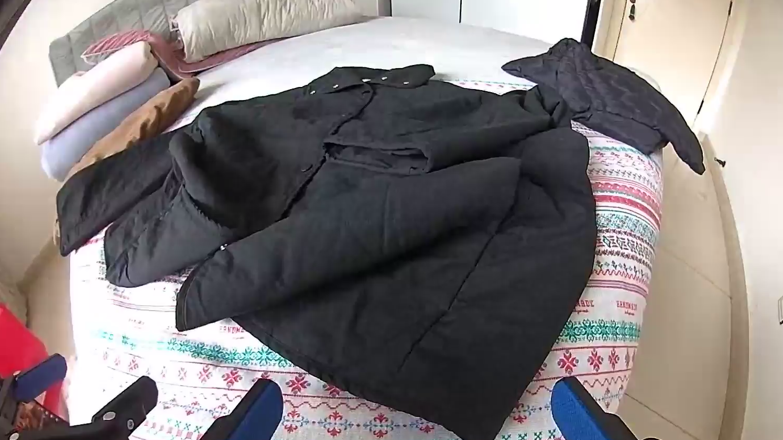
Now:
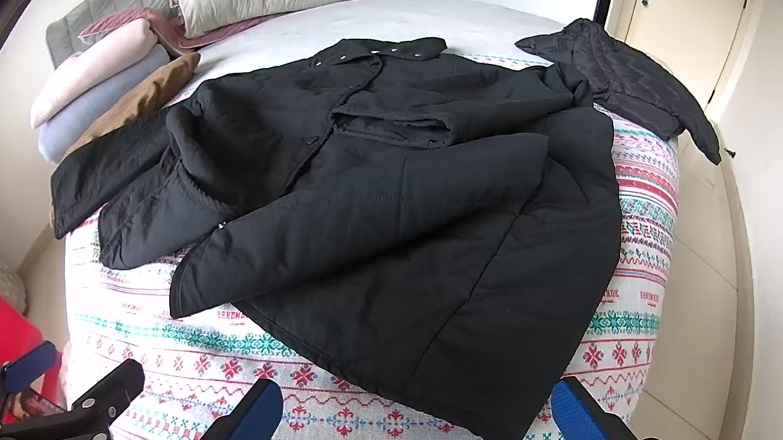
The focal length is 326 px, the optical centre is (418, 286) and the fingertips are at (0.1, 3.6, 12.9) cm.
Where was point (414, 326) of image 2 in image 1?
[397, 336]
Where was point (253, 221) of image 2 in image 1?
[252, 243]
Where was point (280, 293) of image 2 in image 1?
[277, 308]
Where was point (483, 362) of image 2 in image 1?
[460, 368]
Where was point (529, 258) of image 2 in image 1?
[504, 272]
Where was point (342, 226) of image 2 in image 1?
[332, 246]
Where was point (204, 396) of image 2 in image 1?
[206, 403]
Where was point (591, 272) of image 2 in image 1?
[564, 283]
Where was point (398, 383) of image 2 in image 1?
[382, 385]
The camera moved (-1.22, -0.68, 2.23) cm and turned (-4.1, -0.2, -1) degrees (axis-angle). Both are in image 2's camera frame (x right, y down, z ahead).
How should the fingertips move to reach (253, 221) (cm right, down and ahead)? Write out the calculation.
Match in image 1: (252, 243)
Lens distortion: too large to triangulate
Depth ≈ 21.4 cm
Right of the camera ≈ -12.1 cm
Down from the camera ≈ -4.8 cm
From the fingertips = (right, down, depth) − fingertips = (-12.1, -4.8, 21.4) − (0.1, 3.6, 12.9) = (-12.2, -8.4, 8.5) cm
Is that point where the fingertips would close? no
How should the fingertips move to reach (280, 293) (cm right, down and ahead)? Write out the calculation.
Match in image 1: (277, 308)
Lens distortion: too large to triangulate
Depth ≈ 22.7 cm
Right of the camera ≈ -10.3 cm
Down from the camera ≈ 0.5 cm
From the fingertips = (right, down, depth) − fingertips = (-10.3, 0.5, 22.7) − (0.1, 3.6, 12.9) = (-10.4, -3.1, 9.8) cm
Is that point where the fingertips would close? no
